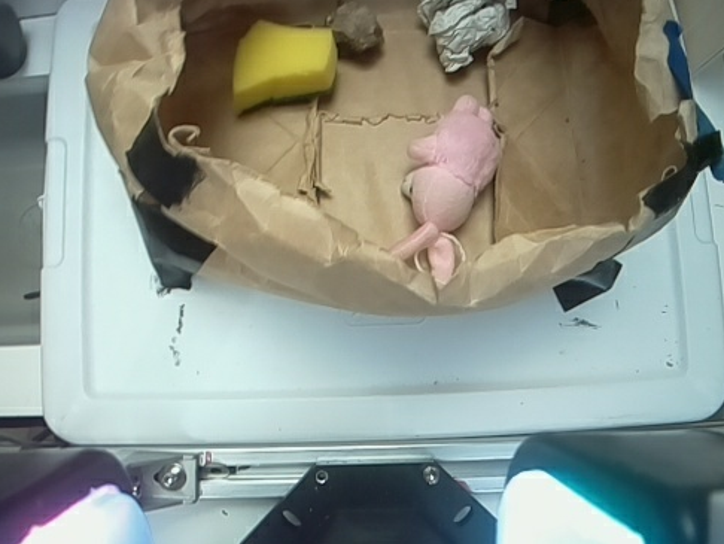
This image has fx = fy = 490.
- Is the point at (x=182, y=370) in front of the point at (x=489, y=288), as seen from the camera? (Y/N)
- N
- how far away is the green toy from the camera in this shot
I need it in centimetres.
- not in this picture
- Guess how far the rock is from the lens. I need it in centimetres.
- 28.7 cm
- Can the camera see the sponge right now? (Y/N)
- Y
